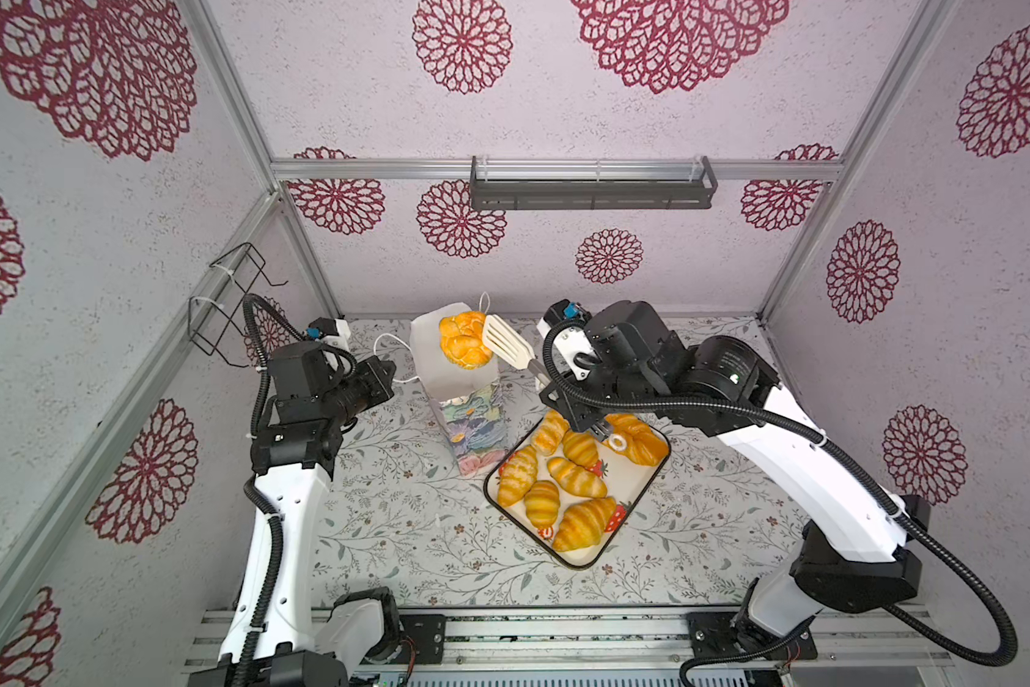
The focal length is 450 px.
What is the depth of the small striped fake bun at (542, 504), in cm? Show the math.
True span ~ 9.2 cm
Edges: (542, 479), (542, 528)
Span in the image = 528 - 479 = 49 px
Distance from the camera = focal length * true span / span in the image = 450 * 9.2 / 49 = 84.5 cm
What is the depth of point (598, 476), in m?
0.936
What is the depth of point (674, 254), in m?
1.146
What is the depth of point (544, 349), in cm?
47.6
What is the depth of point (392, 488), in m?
0.935
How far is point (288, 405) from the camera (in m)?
0.542
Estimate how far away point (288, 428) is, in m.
0.514
